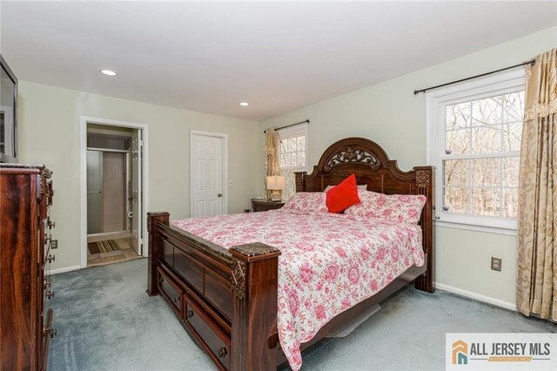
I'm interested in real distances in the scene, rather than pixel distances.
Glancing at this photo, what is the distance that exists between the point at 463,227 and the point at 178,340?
9.33ft

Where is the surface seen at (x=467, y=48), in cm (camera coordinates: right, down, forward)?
(181, -131, 252)

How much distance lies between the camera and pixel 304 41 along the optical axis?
2350mm

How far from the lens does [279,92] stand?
12.2 feet

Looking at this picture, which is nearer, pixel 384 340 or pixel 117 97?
pixel 384 340

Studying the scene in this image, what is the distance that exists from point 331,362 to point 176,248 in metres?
1.49

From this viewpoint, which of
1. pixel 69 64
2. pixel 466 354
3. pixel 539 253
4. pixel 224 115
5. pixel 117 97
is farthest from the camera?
pixel 224 115

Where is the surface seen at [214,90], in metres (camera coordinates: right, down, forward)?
(-0.87, -1.29, 3.57)

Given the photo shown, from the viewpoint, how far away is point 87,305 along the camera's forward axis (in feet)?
8.28

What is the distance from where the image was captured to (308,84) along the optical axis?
3395 mm

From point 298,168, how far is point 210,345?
3.34 meters

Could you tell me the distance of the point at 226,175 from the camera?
506 cm

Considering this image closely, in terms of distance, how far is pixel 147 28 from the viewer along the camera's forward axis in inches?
84.0

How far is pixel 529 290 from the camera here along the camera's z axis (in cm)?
221

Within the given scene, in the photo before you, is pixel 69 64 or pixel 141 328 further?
pixel 69 64

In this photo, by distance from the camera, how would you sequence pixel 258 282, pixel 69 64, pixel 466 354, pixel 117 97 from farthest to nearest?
pixel 117 97 > pixel 69 64 > pixel 466 354 > pixel 258 282

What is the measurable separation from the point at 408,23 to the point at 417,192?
1.64 metres

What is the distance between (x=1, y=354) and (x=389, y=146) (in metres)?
3.56

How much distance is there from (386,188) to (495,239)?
112 cm

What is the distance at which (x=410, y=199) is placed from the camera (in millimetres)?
2771

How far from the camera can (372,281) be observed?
195 centimetres

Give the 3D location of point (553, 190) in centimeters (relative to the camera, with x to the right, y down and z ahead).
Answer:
(219, 4, 210)

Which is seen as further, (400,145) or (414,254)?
(400,145)
